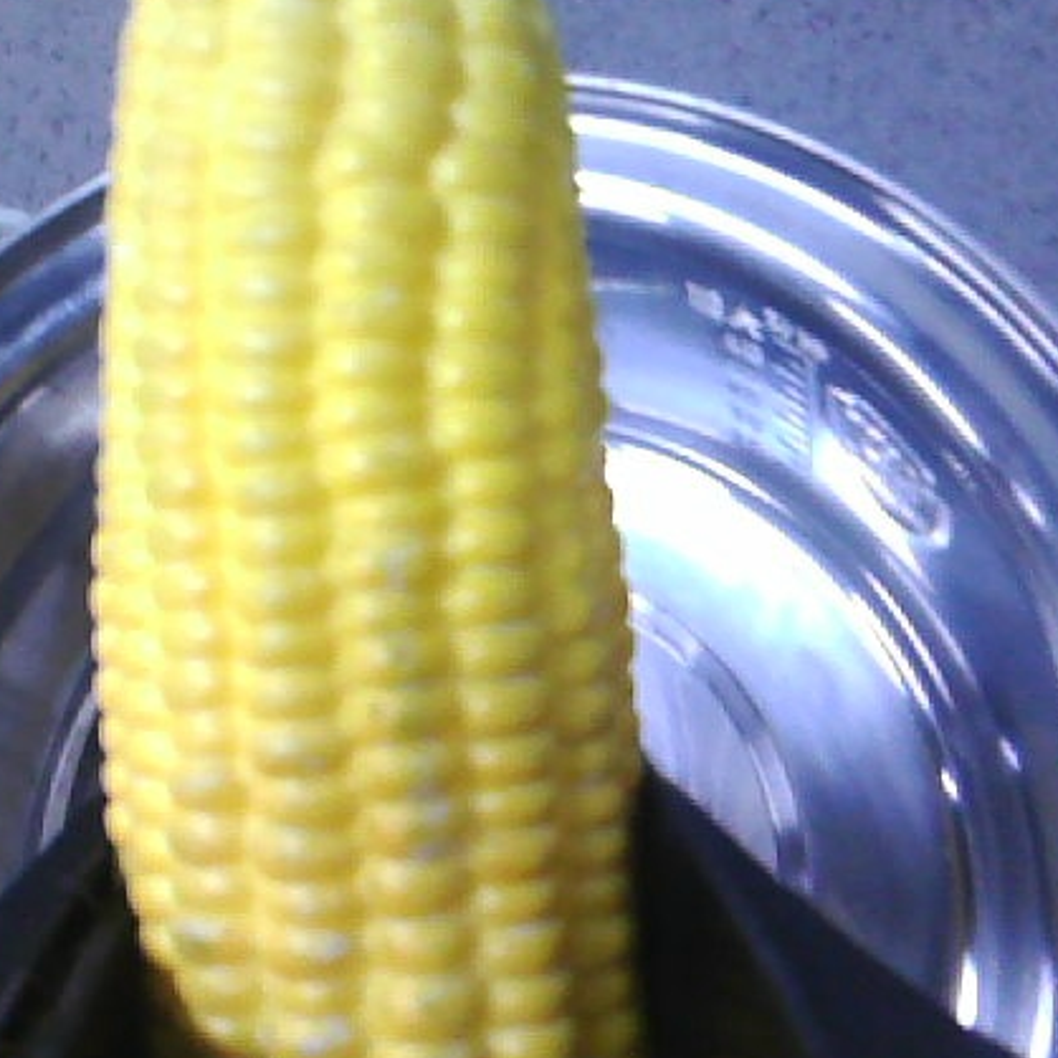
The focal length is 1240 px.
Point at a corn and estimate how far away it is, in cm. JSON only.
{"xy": [363, 639], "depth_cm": 8.7}
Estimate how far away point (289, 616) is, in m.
0.09
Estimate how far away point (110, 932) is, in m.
0.09
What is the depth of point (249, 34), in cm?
9.1
